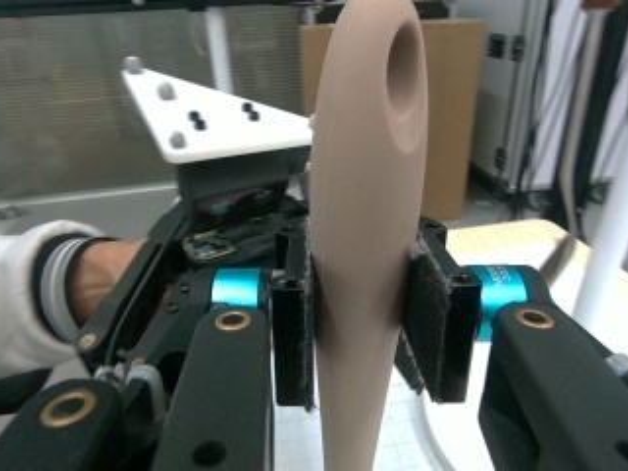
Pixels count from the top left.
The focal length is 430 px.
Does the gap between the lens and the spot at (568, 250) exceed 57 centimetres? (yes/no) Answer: No
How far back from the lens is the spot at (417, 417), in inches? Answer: 14.3 inches
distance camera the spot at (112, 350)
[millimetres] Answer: 142 millimetres
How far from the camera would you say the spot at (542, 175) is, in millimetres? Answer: 1445 millimetres
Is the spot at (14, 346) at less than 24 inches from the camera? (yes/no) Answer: Yes
